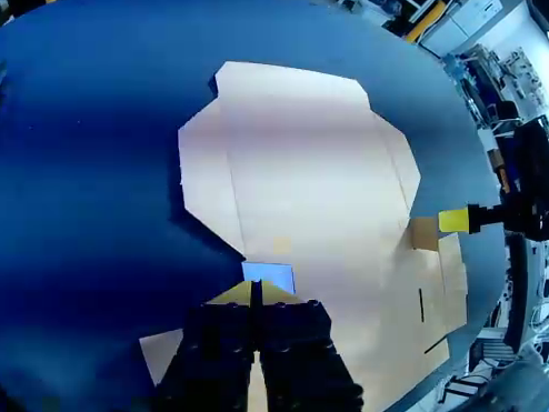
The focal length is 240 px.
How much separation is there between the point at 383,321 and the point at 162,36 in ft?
1.227

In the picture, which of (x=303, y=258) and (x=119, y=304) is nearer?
(x=119, y=304)

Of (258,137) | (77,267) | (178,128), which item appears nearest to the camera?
(77,267)

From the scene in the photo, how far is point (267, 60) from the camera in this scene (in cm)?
21.8

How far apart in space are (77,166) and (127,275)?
0.309 feet

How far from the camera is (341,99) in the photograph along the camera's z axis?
23.9 centimetres

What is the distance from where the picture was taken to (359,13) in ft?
6.159

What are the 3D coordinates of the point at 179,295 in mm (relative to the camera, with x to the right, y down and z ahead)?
(-63, 62, 142)

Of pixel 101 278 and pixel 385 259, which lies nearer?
pixel 101 278

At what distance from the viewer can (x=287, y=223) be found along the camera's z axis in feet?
0.592

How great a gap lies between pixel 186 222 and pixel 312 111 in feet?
0.520

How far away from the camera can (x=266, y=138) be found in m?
0.192

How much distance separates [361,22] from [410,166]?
33.3cm

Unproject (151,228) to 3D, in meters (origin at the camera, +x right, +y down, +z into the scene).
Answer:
(-0.084, 0.016, 0.146)

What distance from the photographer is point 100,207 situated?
134 mm

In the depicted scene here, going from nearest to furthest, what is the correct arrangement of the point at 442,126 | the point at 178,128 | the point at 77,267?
the point at 77,267
the point at 178,128
the point at 442,126

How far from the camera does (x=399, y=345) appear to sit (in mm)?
194

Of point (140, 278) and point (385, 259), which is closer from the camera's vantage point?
point (140, 278)

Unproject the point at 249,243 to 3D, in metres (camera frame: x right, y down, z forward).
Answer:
(-0.018, 0.027, 0.166)

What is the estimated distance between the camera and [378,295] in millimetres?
196

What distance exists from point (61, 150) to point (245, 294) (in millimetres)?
182

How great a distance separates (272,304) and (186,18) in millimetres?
304

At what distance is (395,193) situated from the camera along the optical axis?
23.2 centimetres
